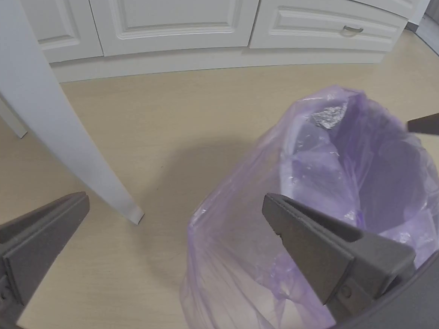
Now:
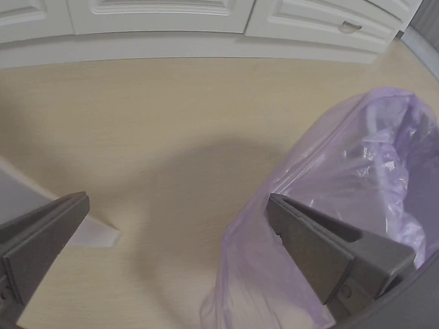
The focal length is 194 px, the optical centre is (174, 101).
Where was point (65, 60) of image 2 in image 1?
[96, 76]
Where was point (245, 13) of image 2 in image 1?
[247, 29]
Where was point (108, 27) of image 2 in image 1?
[131, 49]
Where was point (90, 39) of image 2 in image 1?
[117, 58]
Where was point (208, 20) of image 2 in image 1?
[216, 38]
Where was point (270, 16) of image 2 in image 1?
[271, 29]
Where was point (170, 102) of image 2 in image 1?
[185, 109]
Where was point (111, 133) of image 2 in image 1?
[137, 136]
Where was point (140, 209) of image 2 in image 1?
[161, 196]
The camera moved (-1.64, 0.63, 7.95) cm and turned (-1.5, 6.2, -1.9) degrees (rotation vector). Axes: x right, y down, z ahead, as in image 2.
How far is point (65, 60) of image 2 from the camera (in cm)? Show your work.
Same point in image 1: (96, 76)
Lens distortion: too large to triangulate
Depth ≈ 44.3 cm
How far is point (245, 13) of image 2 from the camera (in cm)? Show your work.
Same point in image 1: (247, 29)
Lens distortion: too large to triangulate
Depth ≈ 41.8 cm
